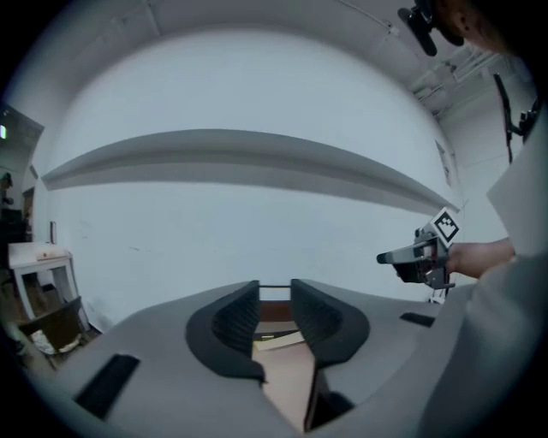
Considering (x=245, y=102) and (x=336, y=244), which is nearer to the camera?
(x=245, y=102)

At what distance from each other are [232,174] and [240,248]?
0.333m

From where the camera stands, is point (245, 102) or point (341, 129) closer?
point (245, 102)

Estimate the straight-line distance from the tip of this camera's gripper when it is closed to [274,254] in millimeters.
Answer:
474

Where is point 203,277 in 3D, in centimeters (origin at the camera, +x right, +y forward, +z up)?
(-32.8, 51.7, -27.0)

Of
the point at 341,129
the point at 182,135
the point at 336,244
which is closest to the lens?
the point at 182,135

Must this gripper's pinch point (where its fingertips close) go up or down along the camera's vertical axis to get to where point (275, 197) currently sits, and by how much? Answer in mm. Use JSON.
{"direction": "up", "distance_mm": 152}

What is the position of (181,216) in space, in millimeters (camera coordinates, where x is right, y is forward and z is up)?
(-428, 513, 9)

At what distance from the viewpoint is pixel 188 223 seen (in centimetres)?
51.8

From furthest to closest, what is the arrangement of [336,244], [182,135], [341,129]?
[336,244] > [341,129] > [182,135]

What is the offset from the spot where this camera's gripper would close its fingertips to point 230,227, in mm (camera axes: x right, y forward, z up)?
(-202, 437, 17)

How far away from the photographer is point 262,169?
0.575 metres

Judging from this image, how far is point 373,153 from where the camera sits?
1.597 ft

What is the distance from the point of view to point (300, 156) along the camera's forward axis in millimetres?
578

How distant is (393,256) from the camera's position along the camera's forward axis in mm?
200

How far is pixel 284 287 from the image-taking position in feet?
1.820

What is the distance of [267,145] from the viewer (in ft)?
1.619

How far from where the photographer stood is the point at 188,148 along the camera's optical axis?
0.501 meters

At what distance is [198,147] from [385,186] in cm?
112.5

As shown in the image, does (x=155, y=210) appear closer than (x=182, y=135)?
No

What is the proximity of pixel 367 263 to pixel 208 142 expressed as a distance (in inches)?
40.94

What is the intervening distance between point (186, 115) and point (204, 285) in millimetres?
724

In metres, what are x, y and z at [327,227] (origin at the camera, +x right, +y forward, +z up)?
(0.261, 0.617, -0.046)

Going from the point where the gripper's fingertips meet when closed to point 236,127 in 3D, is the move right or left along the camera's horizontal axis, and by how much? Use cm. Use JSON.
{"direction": "left", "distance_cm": 14.4}

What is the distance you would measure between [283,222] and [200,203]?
0.386m

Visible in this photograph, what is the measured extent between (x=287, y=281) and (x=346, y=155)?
2.093ft

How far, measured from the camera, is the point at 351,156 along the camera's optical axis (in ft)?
1.647
